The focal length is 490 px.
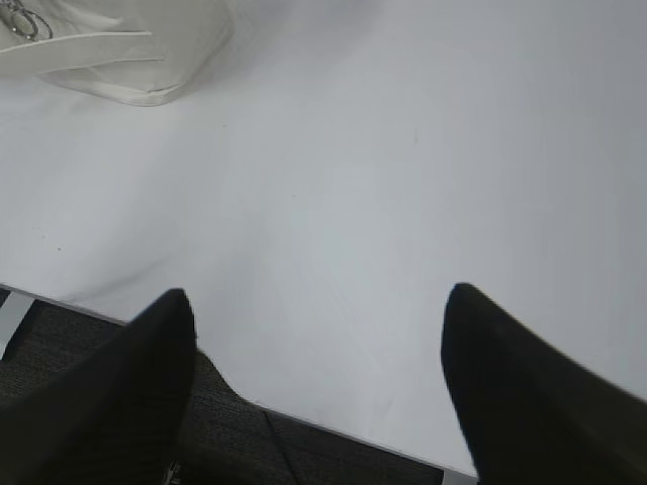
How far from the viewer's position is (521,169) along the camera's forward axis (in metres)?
0.317

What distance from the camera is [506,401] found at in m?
0.086

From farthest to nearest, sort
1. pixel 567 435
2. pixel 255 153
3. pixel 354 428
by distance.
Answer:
pixel 255 153, pixel 354 428, pixel 567 435

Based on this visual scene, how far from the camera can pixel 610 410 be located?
0.070 metres

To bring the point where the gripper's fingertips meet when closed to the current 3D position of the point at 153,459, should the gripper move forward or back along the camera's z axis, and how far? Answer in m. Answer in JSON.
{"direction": "back", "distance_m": 0.026}

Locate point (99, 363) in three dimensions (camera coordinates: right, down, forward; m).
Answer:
(-0.039, 0.024, 0.086)

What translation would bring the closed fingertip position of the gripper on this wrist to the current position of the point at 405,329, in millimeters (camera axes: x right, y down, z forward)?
(45, 32, 148)

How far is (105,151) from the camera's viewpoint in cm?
34.7

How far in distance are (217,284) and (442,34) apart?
0.255 meters

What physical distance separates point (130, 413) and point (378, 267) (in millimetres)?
214

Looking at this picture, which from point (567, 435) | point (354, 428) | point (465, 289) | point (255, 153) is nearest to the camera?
point (567, 435)

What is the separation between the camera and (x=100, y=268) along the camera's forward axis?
0.300 metres

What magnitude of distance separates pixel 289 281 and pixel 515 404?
0.695 feet

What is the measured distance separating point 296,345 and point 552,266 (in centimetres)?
15.0

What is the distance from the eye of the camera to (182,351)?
0.110 m

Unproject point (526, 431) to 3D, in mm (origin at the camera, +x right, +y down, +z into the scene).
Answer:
(32, 33, 79)

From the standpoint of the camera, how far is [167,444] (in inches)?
4.01

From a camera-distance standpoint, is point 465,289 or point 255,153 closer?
point 465,289

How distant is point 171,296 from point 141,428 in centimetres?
3.1

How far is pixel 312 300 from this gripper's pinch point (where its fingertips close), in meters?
0.161

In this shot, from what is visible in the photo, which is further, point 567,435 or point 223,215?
point 223,215

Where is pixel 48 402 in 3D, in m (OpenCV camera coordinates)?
(-0.041, 0.027, 0.075)

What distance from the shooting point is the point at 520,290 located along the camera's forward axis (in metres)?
0.276

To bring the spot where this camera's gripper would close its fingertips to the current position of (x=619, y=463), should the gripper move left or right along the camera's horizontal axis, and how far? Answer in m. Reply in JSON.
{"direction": "right", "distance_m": 0.034}

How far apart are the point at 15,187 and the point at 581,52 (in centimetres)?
40.9

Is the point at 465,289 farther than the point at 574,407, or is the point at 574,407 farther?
the point at 465,289

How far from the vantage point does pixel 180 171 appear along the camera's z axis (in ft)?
1.094
